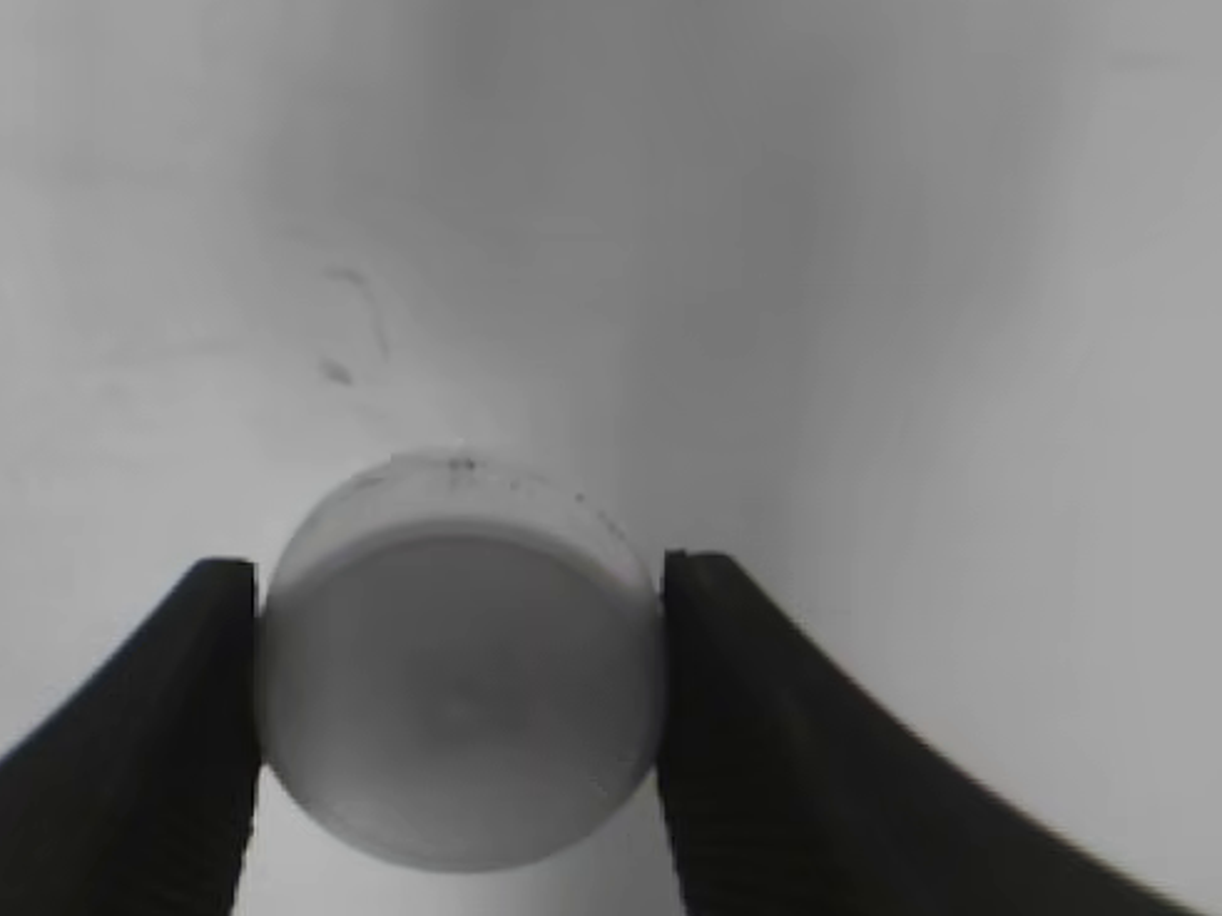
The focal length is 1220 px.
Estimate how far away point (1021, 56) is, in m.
0.169
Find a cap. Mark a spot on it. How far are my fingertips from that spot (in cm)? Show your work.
Where the fingertips would meet: pixel (464, 649), depth ≈ 12.1 cm
Cap: pixel (454, 700), depth ≈ 11.1 cm
Forward = object depth − fingertip depth = 11.1 − 12.1 = -1.0 cm
Right of the fingertips ≈ -0.1 cm
Down from the fingertips ≈ 0.3 cm
Total distance = √(forward² + right² + down²) = √((-1.0)² + (-0.1)² + 0.3²) = 1.0 cm
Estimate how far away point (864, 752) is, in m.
0.083
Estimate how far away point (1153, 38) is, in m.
0.168
